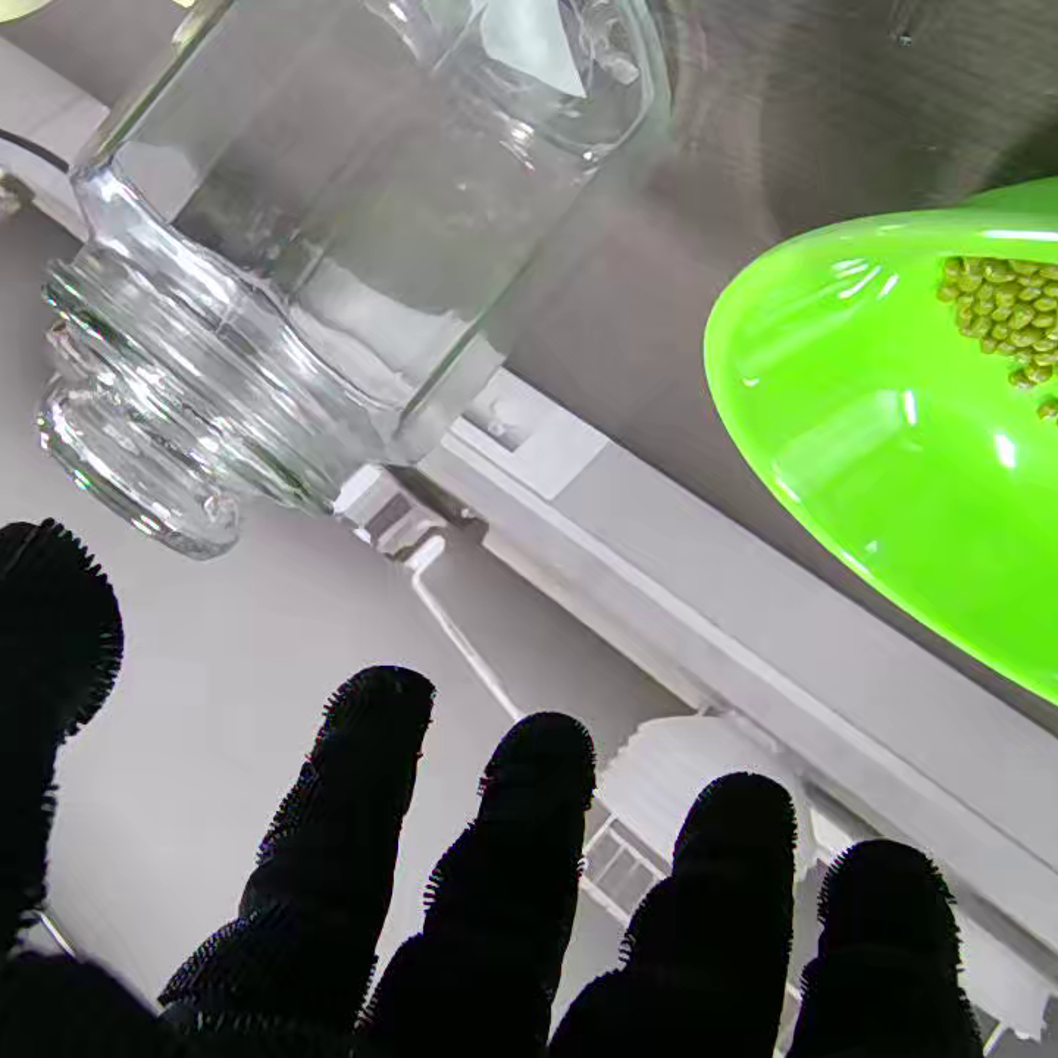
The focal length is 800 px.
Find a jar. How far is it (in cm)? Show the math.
Pixel: (326, 193)
Edge pixels: (138, 100), (480, 322)
Size in the image = √((480 - 138)² + (322 - 100)²) = 408 px
True size ≈ 9.0 cm
Distance from the camera = focal length × true size / size in the image = 800 × 9.0 / 408 = 17.6 cm
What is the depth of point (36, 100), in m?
0.726
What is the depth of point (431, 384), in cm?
19.8
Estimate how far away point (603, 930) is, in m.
0.405
